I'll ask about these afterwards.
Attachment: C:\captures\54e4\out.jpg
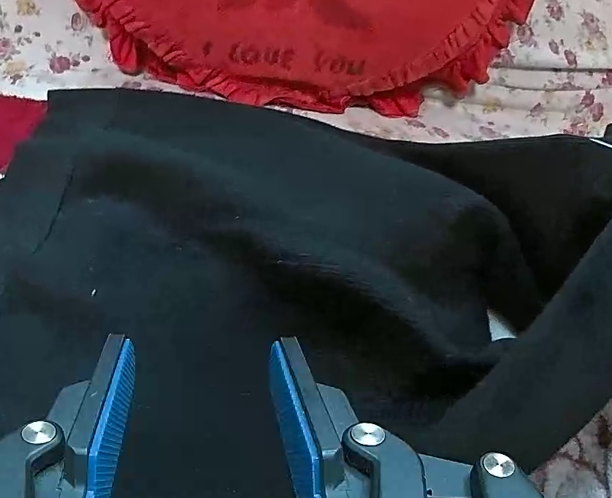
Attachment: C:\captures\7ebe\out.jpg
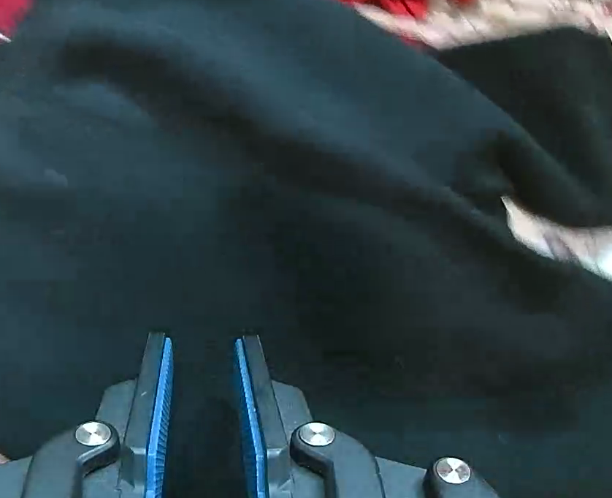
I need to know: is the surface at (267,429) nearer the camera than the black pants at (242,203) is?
Yep
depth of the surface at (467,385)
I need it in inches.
Approximately 6.2 inches
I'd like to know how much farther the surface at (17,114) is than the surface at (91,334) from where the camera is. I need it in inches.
Approximately 1.0 inches
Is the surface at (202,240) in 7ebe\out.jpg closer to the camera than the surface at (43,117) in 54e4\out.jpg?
Yep
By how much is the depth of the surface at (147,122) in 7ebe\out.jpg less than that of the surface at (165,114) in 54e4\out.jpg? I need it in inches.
3.5 inches
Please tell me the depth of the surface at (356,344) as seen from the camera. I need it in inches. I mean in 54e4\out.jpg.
Approximately 7.2 inches
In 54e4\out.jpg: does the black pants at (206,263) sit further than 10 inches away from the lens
Nope
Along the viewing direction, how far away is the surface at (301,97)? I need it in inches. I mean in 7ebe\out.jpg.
Approximately 6.9 inches
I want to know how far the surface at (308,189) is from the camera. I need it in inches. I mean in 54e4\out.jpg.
Approximately 8.7 inches
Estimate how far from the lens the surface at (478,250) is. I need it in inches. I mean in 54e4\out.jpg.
Approximately 8.6 inches
